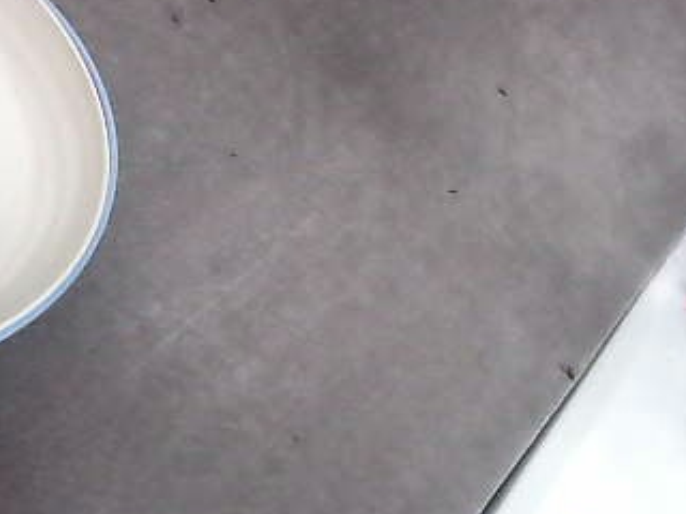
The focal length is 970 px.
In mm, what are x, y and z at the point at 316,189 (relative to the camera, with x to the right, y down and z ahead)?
(-12, -31, 452)

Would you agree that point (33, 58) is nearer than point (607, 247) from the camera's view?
Yes

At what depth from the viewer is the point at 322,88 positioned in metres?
0.481

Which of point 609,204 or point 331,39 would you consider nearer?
point 331,39

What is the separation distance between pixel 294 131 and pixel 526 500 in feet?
0.655

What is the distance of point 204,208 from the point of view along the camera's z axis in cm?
42.0

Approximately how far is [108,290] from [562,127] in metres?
0.284

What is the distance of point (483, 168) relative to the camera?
1.664 feet

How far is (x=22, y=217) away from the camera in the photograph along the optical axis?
1.168 feet

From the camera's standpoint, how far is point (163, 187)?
0.415 metres

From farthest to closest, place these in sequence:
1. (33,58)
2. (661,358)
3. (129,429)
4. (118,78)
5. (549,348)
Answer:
(661,358)
(549,348)
(118,78)
(33,58)
(129,429)

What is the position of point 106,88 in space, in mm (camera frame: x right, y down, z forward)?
(-101, -72, 423)

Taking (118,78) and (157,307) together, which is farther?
(118,78)

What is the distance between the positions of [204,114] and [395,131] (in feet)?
0.332

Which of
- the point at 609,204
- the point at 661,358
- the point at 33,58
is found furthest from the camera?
the point at 609,204

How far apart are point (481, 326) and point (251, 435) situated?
133 mm

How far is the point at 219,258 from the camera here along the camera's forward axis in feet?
1.354

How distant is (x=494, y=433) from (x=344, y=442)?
3.01 inches

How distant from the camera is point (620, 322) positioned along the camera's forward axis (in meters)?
0.504

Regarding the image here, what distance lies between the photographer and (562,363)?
0.472 meters

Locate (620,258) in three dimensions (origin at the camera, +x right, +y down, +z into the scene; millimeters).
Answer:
(149, 1, 523)

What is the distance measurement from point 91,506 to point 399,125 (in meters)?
0.247

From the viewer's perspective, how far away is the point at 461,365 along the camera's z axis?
0.445m
